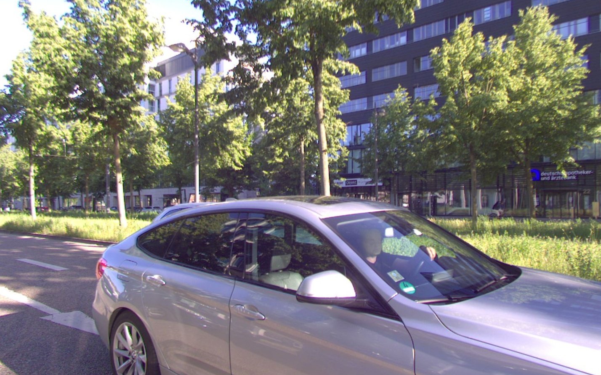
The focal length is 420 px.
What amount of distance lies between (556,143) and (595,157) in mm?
14895

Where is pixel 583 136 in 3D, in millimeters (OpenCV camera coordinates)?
(18401, -3235, 27820)

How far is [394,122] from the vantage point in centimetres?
3295

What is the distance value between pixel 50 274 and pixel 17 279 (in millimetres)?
651

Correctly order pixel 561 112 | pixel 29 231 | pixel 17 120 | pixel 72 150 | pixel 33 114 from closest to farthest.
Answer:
1. pixel 29 231
2. pixel 33 114
3. pixel 17 120
4. pixel 561 112
5. pixel 72 150

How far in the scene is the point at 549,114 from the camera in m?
25.4

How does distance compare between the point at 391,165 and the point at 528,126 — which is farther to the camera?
the point at 391,165

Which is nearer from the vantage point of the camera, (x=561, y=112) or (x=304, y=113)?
(x=304, y=113)

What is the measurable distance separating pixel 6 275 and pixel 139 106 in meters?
8.36

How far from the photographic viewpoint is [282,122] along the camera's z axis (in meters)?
25.6

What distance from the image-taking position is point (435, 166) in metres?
20.0

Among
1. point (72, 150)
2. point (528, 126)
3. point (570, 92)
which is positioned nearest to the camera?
point (528, 126)

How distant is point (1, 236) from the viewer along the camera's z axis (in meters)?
21.0

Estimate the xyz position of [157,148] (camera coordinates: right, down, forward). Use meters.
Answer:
(-14.11, -3.72, 41.10)

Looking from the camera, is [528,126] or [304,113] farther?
[304,113]

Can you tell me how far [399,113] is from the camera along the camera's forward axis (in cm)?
3394

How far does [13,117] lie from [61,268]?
18.5m

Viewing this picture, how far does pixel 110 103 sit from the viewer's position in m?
15.9

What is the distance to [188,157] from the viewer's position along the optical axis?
3082 cm

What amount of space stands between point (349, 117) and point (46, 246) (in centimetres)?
4178

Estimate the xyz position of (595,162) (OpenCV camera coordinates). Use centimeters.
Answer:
(2521, -206, 3661)

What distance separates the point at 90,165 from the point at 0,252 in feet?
105

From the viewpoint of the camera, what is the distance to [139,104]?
1573 centimetres
